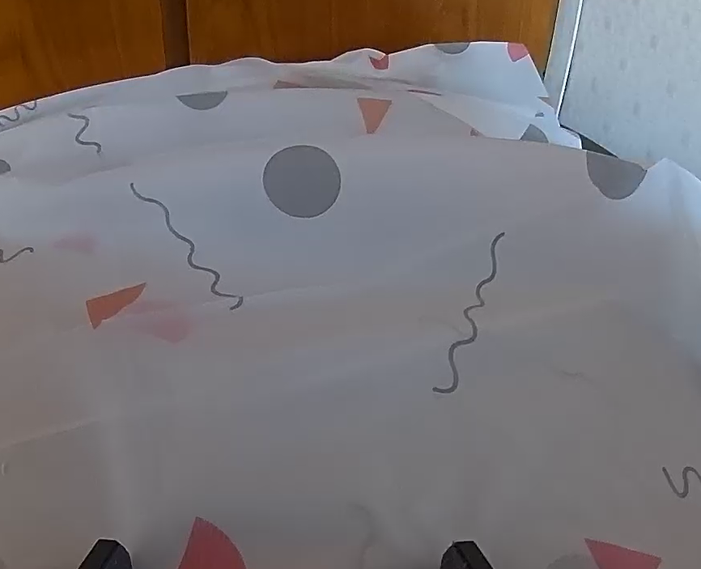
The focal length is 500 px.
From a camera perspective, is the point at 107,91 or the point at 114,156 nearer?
the point at 114,156

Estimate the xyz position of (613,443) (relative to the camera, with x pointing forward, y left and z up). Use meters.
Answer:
(0.145, -0.090, -0.047)

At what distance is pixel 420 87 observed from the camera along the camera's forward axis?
13.63 inches

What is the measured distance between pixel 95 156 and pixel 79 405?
16.7 centimetres

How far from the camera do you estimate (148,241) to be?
0.204 metres

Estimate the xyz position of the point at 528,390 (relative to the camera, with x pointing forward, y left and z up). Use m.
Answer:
(0.157, -0.060, -0.033)

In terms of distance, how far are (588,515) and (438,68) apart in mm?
318

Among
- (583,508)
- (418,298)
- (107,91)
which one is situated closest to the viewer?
(583,508)

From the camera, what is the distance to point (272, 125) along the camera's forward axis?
273 millimetres

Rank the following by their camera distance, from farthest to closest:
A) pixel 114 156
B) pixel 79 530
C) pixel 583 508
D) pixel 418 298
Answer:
1. pixel 114 156
2. pixel 418 298
3. pixel 583 508
4. pixel 79 530

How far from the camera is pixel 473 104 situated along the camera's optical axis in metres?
0.329

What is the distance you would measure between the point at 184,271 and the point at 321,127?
0.136 meters

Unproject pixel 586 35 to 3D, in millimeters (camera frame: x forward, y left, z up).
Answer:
(449, -256, 283)

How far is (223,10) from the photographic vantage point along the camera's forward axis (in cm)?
35.4

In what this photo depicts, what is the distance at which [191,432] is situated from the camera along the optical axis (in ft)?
0.430

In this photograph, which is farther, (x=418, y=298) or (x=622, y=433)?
(x=418, y=298)

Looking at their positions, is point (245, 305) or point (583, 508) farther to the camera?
point (245, 305)

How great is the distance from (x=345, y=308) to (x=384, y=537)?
85mm

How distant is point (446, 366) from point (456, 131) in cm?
19.5

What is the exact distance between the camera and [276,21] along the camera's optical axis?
377 mm

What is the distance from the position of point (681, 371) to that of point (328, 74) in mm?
306

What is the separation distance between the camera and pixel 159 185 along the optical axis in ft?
0.665

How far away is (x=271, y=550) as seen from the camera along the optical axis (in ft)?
0.348
